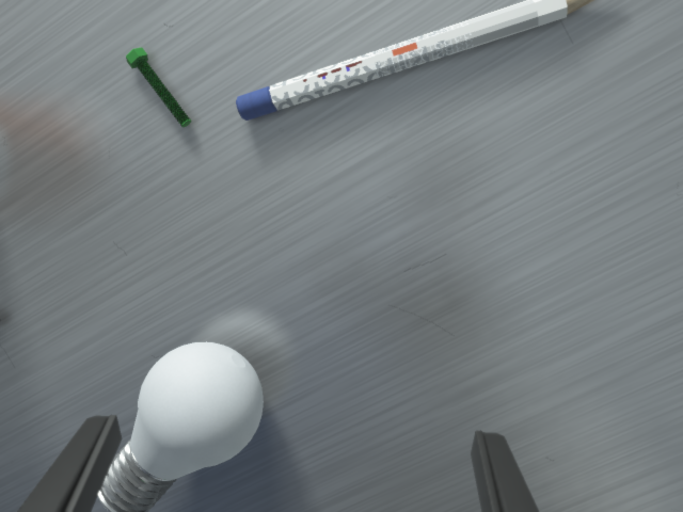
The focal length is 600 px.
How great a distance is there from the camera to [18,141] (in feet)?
0.874

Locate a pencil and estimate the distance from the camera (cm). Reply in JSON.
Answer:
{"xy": [404, 56], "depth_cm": 22.5}

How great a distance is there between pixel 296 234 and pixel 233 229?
0.027m

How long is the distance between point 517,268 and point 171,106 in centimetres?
15.4

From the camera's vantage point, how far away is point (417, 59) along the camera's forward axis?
0.226 metres

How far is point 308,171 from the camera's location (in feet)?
0.809

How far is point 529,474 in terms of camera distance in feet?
0.815

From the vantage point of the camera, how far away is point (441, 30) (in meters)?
0.225

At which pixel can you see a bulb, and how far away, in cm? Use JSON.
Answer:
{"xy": [184, 424], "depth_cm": 21.8}

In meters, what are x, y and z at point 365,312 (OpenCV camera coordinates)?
(0.010, 0.023, 0.251)

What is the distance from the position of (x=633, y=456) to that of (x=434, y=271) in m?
0.107

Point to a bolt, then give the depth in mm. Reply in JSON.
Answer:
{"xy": [157, 84], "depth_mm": 246}

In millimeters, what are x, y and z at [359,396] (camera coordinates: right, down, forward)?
(7, 59, 256)

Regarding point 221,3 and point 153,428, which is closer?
point 153,428

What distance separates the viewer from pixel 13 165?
0.268 meters

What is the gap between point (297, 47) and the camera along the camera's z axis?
0.241 m

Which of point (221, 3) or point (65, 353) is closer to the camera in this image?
point (221, 3)

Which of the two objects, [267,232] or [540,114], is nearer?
[540,114]

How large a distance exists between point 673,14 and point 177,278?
0.218 m

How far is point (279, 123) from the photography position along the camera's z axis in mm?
246
